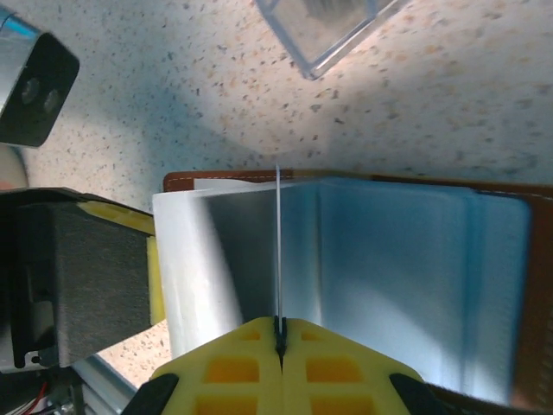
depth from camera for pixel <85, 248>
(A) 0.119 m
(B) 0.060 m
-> (A) 0.119 m
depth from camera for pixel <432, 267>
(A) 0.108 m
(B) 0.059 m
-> (A) 0.108 m
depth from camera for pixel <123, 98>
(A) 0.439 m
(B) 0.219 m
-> (B) 0.219 m
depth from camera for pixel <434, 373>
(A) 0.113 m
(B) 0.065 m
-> (A) 0.113 m
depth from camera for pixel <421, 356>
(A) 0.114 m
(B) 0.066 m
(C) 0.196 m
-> (A) 0.114 m
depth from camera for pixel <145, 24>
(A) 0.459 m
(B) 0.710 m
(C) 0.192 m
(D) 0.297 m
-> (C) 0.192 m
